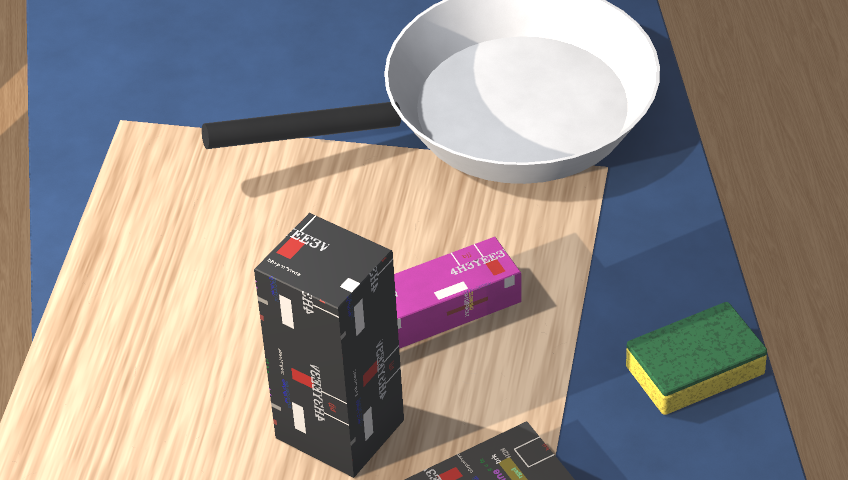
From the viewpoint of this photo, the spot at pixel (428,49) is 2.14 m away.
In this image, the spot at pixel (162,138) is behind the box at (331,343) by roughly 0.38 m.
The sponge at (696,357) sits 1.86 m from the camera.
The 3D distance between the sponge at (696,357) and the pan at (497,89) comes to 0.38 m.
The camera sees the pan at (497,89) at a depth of 2.12 m.
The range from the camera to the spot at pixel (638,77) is 2.10 m.
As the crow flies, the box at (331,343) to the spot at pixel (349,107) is 0.37 m.
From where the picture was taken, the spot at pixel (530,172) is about 2.01 m away.
